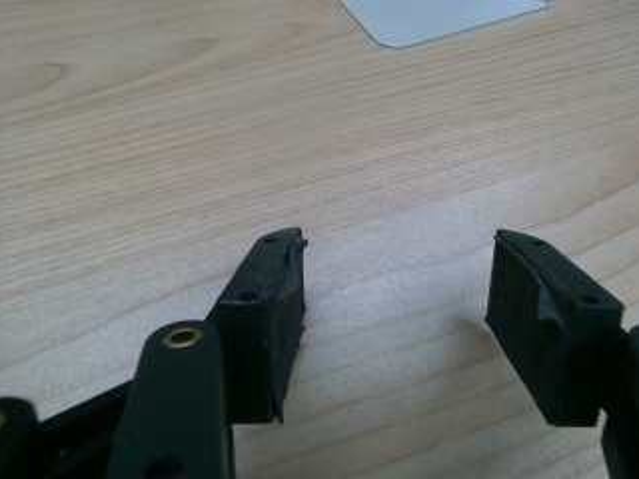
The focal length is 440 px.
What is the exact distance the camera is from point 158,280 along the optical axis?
114 mm

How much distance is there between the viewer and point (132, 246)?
0.390 feet

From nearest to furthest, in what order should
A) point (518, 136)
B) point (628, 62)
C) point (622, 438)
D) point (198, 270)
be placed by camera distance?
point (622, 438) < point (198, 270) < point (518, 136) < point (628, 62)

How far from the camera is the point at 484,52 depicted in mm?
166

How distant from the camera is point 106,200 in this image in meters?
0.13

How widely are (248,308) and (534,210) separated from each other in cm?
9.7

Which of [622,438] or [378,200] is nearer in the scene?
[622,438]

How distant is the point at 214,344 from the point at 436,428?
0.06 m

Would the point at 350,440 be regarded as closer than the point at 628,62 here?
Yes

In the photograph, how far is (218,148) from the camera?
137mm

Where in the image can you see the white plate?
(438, 16)

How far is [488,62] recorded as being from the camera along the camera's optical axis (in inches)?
6.41

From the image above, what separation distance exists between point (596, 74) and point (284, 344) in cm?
16.4

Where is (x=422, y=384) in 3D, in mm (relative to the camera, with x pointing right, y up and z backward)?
(24, -34, -101)

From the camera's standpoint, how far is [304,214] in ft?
0.41

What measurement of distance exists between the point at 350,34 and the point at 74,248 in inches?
4.83

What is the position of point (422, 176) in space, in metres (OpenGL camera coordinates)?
(0.032, 0.020, -0.133)

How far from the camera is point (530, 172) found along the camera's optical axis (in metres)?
0.14
